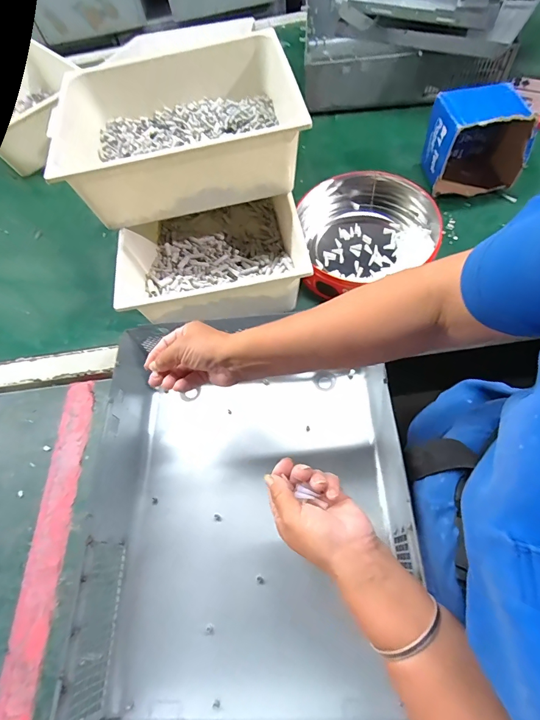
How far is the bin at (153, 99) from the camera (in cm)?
59.6
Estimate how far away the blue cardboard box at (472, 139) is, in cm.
66.1
